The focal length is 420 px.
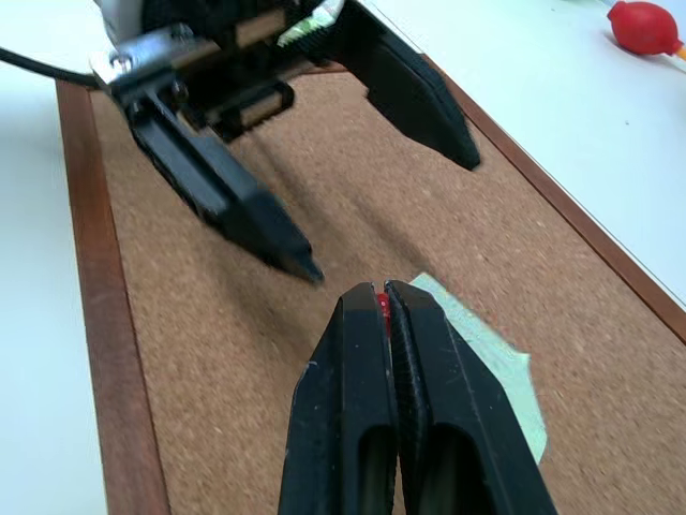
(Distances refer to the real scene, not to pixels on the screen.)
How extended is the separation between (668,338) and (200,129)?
25.5 centimetres

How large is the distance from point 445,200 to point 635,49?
0.394 m

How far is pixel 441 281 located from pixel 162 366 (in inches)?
5.47

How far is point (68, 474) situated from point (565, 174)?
33.6 centimetres

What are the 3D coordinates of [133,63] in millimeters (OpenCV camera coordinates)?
(-58, -56, 119)

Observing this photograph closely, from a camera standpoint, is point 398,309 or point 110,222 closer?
point 398,309

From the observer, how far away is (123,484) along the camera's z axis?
5.53 inches

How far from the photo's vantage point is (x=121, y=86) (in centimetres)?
11.7

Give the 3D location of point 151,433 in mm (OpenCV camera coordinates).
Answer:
(-68, 64, 152)

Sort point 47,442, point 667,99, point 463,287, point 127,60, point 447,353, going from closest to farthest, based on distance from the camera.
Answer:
point 447,353 < point 127,60 < point 47,442 < point 463,287 < point 667,99

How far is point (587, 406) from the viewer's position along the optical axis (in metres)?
0.192

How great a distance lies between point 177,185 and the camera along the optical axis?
0.118 meters

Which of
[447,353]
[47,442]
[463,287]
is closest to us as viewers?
[447,353]

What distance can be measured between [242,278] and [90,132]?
13.5cm

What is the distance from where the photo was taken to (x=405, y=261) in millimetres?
225

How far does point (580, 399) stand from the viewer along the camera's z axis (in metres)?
0.193

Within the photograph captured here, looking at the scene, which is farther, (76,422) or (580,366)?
(580,366)

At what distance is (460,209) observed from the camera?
0.259m

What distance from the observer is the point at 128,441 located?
149 mm

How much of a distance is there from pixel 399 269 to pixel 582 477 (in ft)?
0.391

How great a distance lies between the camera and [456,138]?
0.484ft

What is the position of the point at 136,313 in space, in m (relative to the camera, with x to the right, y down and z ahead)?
(-0.087, 0.024, 0.181)
